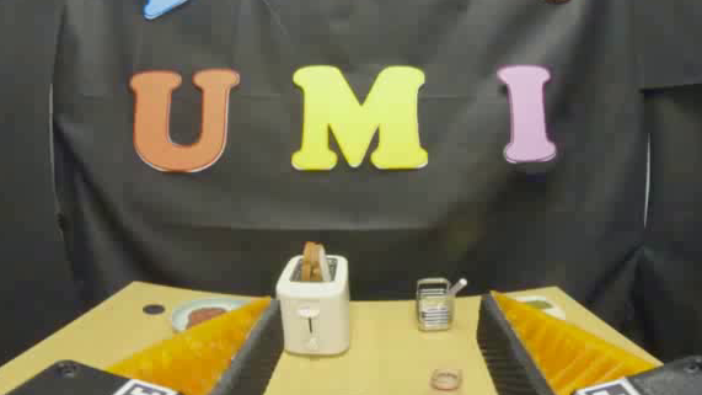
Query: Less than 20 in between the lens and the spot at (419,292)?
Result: no
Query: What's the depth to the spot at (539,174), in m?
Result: approximately 1.017 m
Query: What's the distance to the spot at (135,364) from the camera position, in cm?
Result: approximately 9.7 cm
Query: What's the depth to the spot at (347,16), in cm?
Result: approximately 99.2 cm
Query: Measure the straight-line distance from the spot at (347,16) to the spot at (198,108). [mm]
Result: approximately 499 mm
